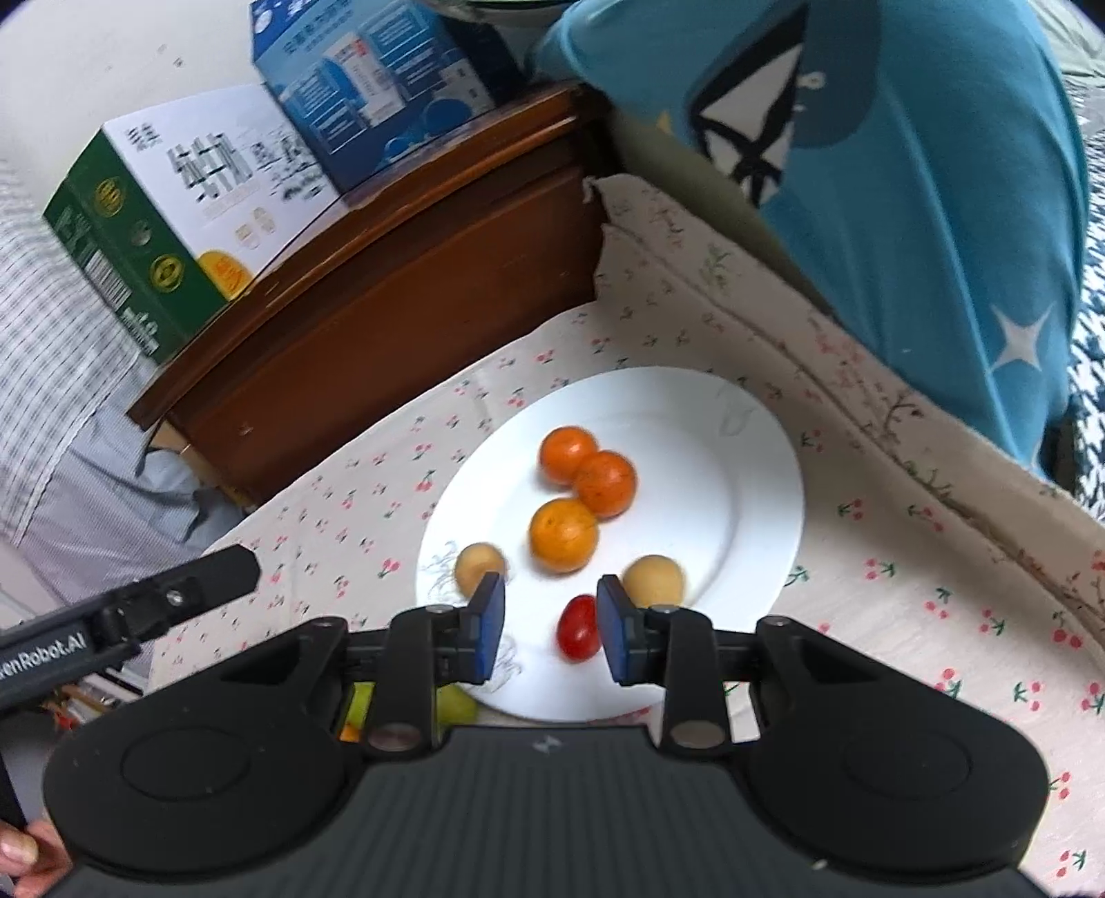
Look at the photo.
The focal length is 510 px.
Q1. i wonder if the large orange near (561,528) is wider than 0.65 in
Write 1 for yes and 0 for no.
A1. 1

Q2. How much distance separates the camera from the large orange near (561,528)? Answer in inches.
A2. 9.2 in

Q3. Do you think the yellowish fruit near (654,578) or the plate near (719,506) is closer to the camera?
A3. The yellowish fruit

